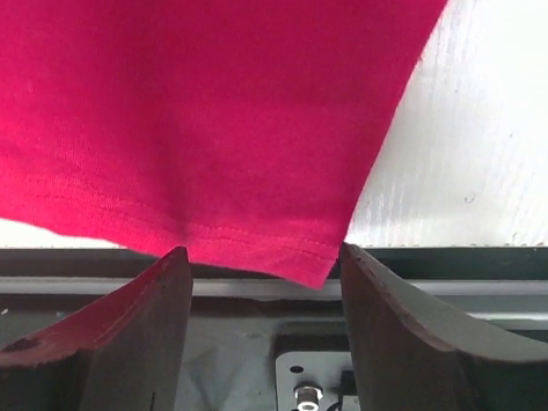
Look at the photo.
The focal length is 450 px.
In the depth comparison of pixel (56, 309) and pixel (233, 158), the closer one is pixel (233, 158).
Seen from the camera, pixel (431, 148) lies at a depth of 5.4 in.
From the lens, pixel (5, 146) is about 5.5 in away.
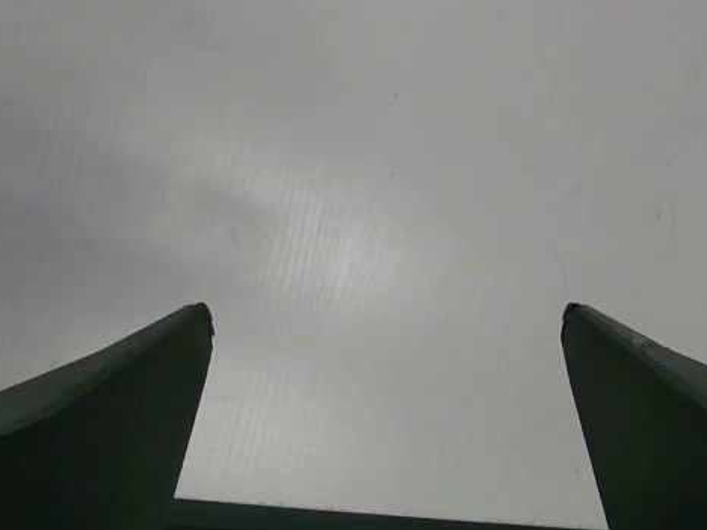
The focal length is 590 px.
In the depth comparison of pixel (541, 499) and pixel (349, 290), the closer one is pixel (349, 290).
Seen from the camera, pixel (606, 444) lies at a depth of 4.6 in.
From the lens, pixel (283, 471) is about 12.9 in away.
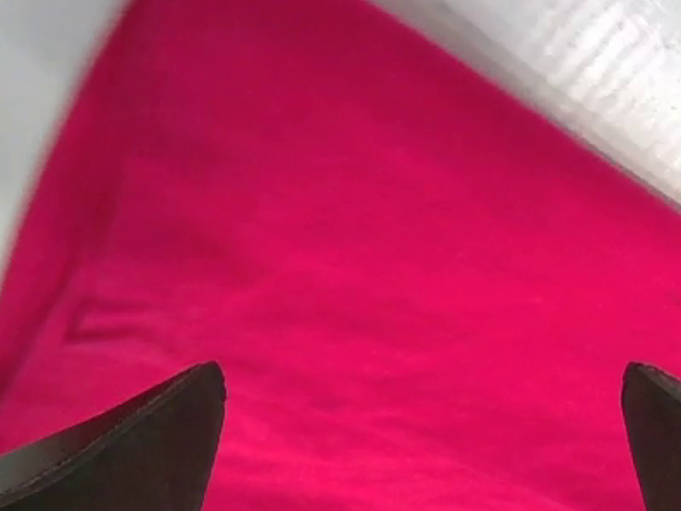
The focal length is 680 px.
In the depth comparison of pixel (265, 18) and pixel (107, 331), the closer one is pixel (265, 18).
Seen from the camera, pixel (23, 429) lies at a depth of 9.2 in.
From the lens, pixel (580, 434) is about 9.1 in away.
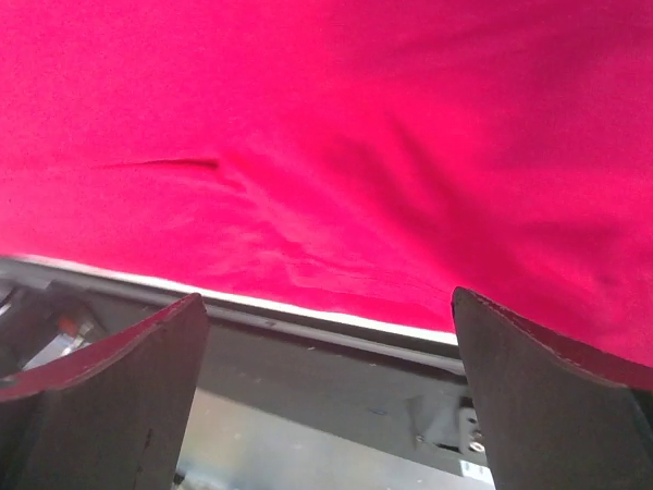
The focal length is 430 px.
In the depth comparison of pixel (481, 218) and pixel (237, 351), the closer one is pixel (481, 218).
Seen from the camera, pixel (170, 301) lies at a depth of 15.6 in.
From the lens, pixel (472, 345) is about 5.1 in away.
